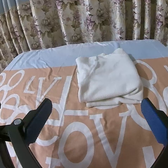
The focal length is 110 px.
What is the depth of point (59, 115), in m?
0.278
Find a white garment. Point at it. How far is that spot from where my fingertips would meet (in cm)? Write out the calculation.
Where the fingertips would meet: pixel (96, 98), depth ≈ 12.9 cm
White garment: pixel (109, 79), depth ≈ 31.3 cm
Forward = object depth - fingertip depth = 31.3 - 12.9 = 18.4 cm
Right of the fingertips ≈ 4.0 cm
Down from the fingertips ≈ -0.5 cm
Total distance = √(forward² + right² + down²) = √(18.4² + 4.0² + (-0.5)²) = 18.8 cm
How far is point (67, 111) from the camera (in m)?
0.288
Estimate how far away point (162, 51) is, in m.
0.503
